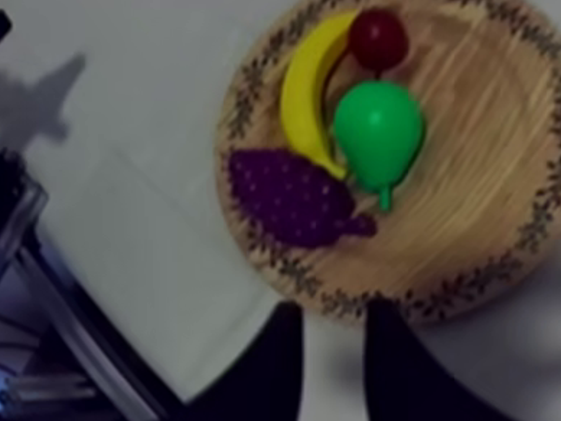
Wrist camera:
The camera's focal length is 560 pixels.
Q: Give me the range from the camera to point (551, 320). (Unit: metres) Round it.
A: Looks like 0.35 m.
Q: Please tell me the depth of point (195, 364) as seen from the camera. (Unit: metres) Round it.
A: 0.45 m, roughly.
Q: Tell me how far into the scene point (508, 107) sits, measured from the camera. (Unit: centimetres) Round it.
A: 39 cm or so.
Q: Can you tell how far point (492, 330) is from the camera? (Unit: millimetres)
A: Its depth is about 361 mm.
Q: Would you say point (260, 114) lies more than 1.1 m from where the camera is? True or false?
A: false
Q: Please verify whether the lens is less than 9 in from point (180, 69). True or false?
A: false
